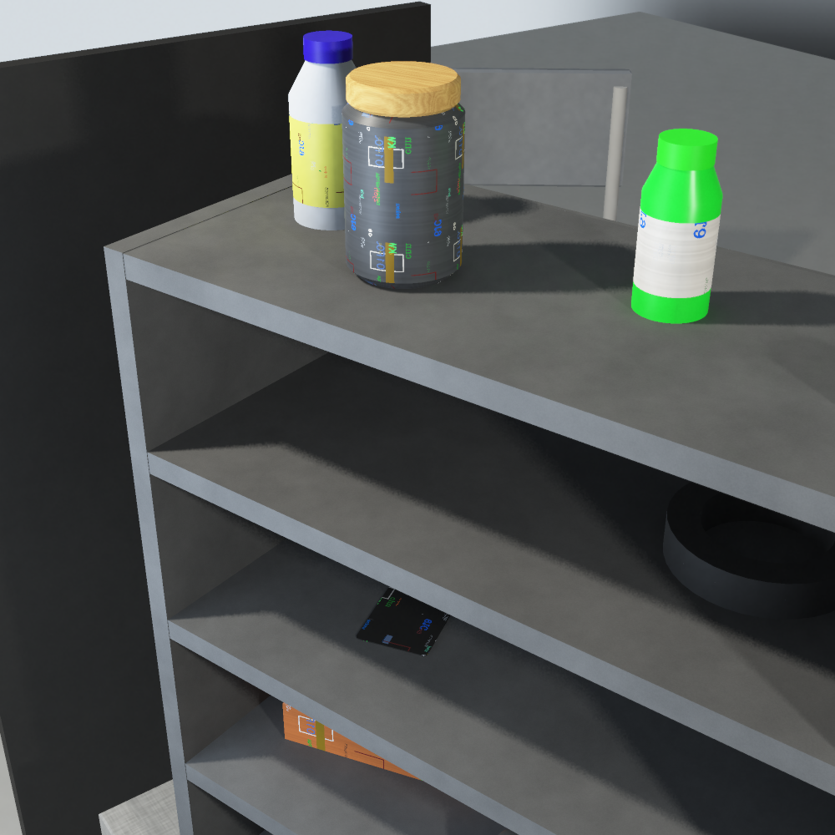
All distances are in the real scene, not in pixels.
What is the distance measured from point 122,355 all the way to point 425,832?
0.408 meters

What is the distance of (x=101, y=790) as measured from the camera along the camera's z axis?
4.888ft

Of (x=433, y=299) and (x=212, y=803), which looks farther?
(x=212, y=803)

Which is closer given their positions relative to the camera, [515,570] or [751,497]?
[751,497]

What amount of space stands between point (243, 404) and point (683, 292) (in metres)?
0.349

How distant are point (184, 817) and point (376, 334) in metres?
0.526

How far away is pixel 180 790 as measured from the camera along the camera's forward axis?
99.3cm

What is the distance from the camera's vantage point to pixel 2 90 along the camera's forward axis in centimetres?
108.8

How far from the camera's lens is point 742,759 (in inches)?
30.89

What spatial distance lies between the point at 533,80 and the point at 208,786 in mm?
1816

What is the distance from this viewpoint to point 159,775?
5.037 feet

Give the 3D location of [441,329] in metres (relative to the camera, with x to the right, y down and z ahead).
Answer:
(0.013, -0.047, 0.671)

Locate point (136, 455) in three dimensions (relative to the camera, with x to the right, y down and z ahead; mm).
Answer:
(-188, 25, 841)

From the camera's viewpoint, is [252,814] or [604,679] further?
[252,814]

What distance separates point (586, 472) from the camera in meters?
0.812

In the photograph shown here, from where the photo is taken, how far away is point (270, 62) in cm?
122.8

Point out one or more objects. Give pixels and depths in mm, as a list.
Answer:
- jar (403, 173): 677 mm
- card (403, 624): 898 mm

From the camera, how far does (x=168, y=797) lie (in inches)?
45.33
